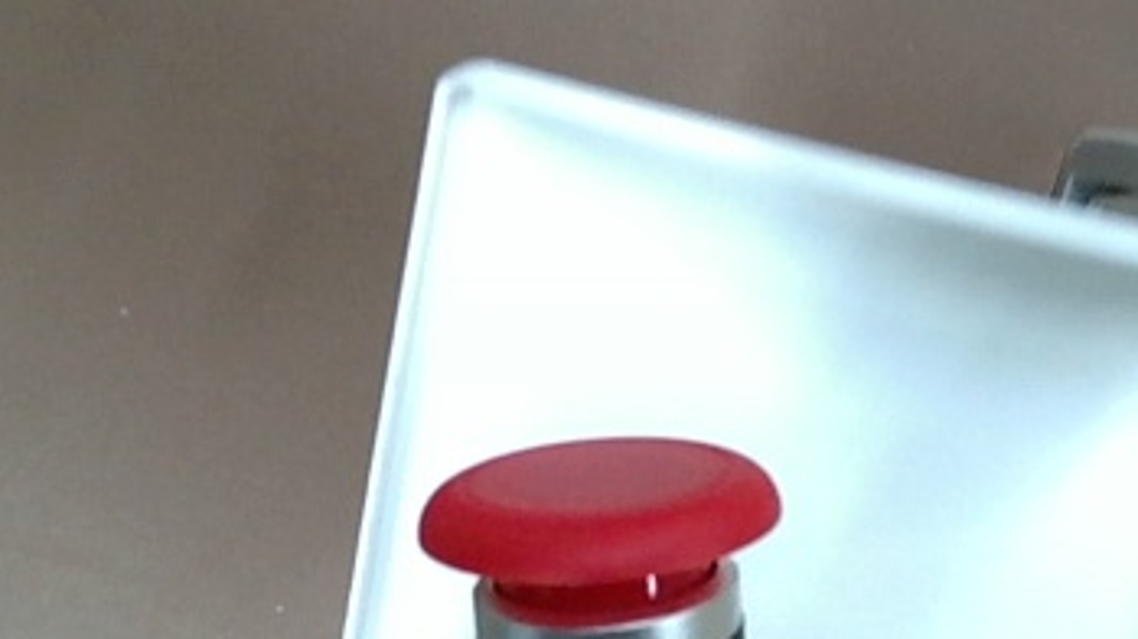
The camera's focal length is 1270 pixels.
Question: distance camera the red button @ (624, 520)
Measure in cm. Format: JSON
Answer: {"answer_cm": 13}

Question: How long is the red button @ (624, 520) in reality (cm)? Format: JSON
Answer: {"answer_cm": 4}

